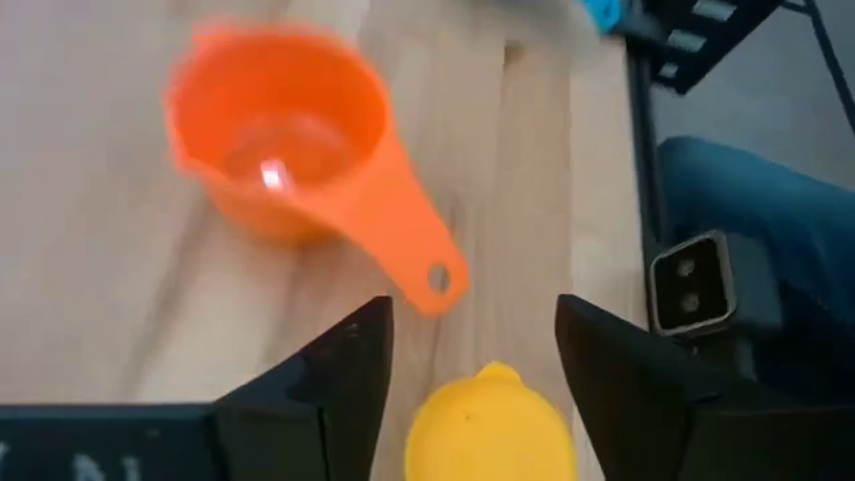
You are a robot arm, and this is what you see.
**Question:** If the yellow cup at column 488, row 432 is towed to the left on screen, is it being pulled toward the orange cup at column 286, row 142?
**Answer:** Yes.

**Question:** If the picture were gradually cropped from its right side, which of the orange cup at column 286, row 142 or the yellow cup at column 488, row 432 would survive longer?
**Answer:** The orange cup.

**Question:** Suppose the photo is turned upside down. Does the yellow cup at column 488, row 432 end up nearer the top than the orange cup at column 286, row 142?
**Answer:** Yes.

